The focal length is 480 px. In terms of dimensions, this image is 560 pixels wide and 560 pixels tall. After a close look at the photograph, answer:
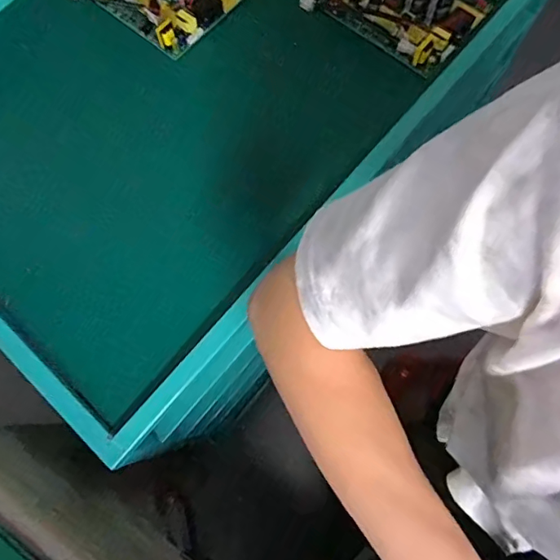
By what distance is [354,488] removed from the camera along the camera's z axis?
32.2 centimetres

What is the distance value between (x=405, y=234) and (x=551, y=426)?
13.7cm

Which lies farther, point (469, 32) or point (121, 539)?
point (469, 32)

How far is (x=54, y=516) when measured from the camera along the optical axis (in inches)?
16.13

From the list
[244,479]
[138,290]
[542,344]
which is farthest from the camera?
[244,479]

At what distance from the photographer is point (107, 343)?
1.697 feet

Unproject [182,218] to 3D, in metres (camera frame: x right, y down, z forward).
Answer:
(-0.123, -0.077, 0.599)

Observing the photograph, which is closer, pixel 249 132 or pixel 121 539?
pixel 121 539

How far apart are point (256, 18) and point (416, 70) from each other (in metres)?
0.218

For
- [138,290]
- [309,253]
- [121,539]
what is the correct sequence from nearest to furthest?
[309,253]
[121,539]
[138,290]

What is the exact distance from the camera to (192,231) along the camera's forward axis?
59.8 cm

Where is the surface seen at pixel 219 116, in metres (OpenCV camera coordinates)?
(-0.078, -0.210, 0.605)

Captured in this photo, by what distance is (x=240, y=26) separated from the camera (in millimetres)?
602

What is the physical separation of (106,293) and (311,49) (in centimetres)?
39.5

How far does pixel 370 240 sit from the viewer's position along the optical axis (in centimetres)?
25.0

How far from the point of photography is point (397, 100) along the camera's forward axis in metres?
0.581

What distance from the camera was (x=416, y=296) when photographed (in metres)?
0.228

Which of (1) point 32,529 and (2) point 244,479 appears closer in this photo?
(1) point 32,529

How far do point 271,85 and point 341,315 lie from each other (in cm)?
42.6

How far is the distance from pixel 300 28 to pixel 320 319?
0.462m

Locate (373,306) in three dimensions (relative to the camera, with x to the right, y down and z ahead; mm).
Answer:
(49, 13, 255)

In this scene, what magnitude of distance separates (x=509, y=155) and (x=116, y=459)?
422mm

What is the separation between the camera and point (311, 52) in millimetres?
599
